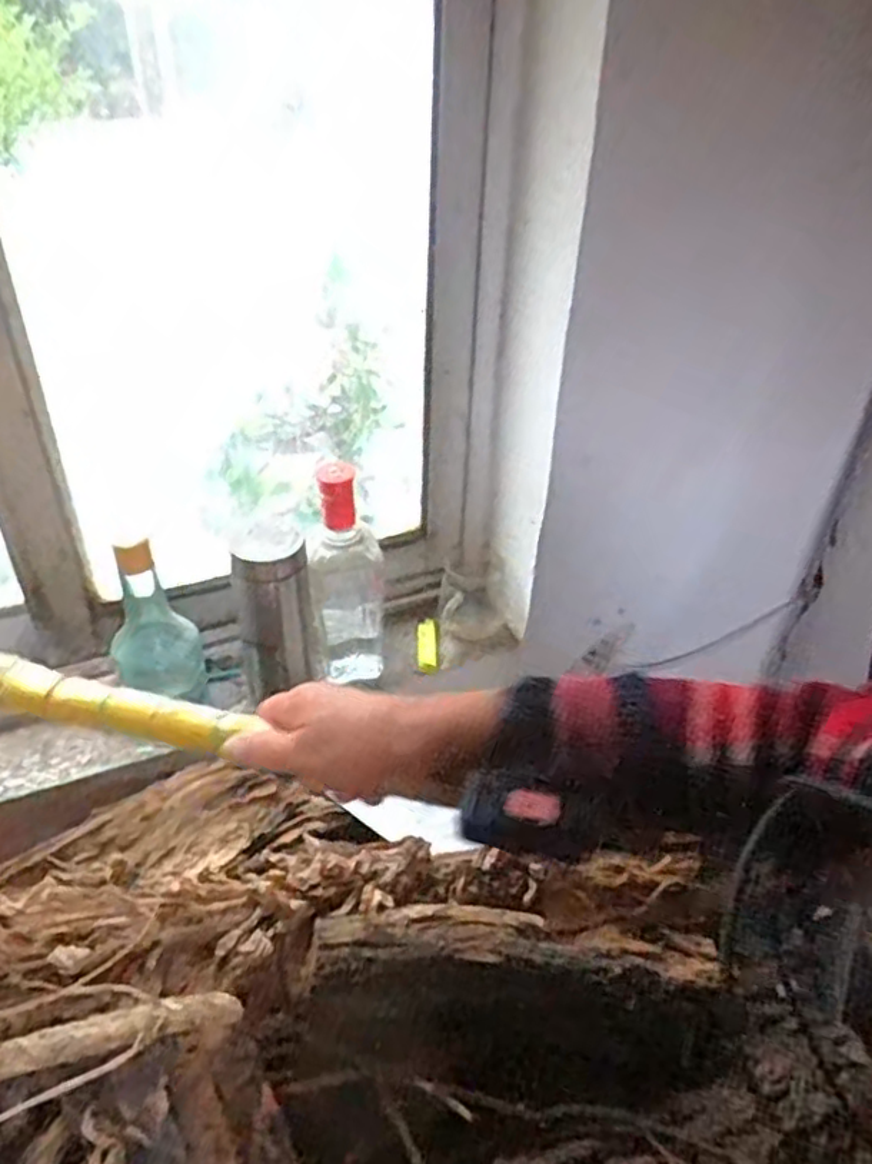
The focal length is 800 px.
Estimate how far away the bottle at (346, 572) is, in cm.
77.3
